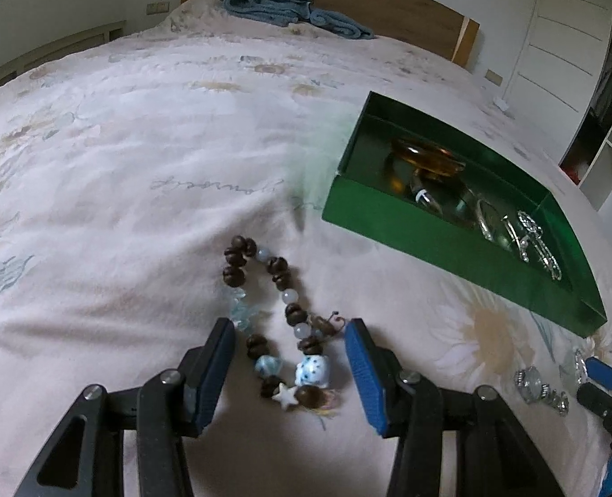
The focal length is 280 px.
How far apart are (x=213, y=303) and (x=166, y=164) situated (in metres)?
0.112

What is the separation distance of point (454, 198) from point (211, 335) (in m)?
0.221

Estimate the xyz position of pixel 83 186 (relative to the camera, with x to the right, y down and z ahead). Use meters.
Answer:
(-0.150, -0.043, 0.139)

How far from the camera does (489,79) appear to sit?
1395 millimetres

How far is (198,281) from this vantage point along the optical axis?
11.7 centimetres

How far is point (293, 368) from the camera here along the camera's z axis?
101mm

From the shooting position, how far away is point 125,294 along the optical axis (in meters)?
0.103

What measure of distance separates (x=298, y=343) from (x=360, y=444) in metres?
0.050

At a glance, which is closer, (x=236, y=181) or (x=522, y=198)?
(x=236, y=181)

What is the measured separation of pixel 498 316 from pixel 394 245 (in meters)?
0.087

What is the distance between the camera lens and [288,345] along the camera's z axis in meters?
0.108

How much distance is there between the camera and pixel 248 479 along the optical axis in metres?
0.071

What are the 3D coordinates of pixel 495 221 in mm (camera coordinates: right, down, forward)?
(182, -26, 216)

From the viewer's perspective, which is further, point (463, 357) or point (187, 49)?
point (187, 49)

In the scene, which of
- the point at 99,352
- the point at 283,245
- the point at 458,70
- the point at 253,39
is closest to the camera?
the point at 99,352

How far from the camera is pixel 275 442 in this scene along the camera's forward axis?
8.3 cm

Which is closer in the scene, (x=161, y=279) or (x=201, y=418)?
(x=201, y=418)

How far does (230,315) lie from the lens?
0.365ft

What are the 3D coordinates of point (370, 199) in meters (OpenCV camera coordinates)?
(0.035, -0.026, 0.143)

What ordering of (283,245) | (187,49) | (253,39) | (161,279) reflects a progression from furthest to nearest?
1. (253,39)
2. (187,49)
3. (283,245)
4. (161,279)

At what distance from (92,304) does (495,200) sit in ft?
1.150

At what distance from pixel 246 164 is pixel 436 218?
126mm

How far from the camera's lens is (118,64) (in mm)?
386
